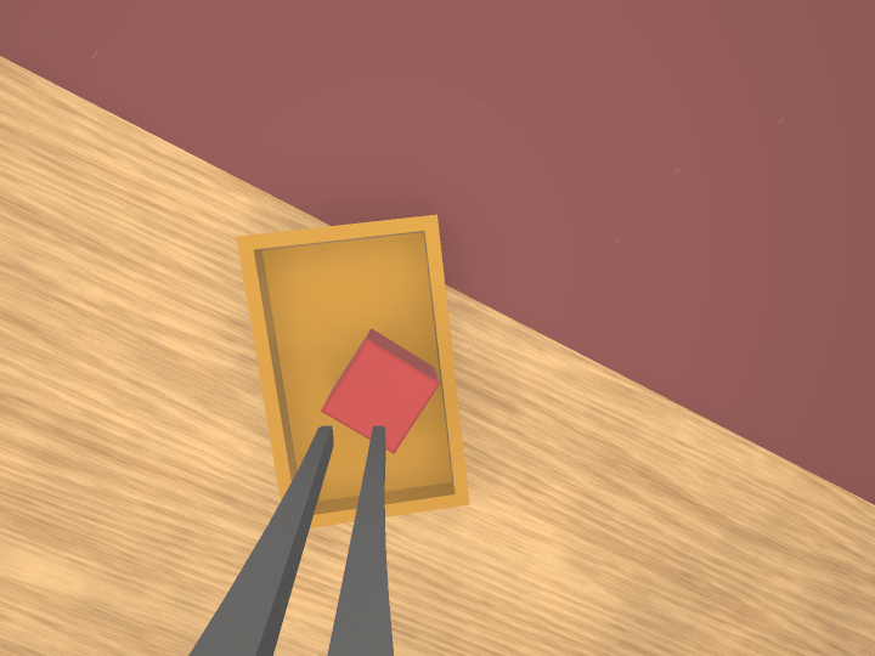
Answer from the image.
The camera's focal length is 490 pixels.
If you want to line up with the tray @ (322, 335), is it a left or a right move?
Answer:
left
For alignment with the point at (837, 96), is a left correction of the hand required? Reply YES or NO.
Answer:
NO
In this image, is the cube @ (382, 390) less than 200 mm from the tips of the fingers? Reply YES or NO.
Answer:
YES
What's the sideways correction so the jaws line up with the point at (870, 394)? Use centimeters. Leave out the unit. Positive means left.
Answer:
-25.6
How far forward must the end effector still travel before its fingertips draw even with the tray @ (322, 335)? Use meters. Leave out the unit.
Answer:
0.112
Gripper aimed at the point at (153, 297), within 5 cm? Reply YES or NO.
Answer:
NO
